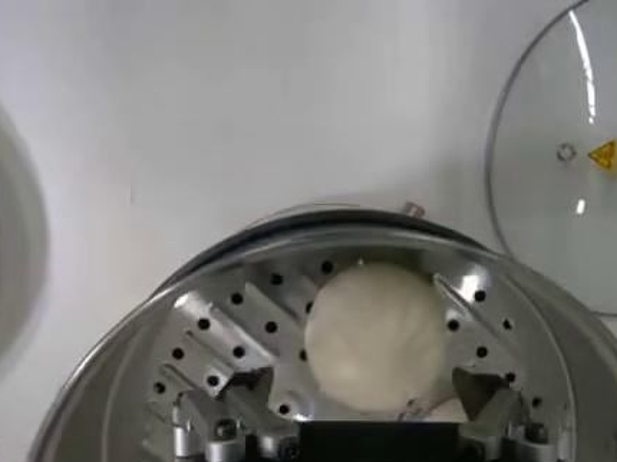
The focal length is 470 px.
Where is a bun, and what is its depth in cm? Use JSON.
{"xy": [376, 343], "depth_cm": 23.2}
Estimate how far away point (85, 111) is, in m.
0.365
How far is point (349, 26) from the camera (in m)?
0.371
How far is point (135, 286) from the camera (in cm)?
39.6
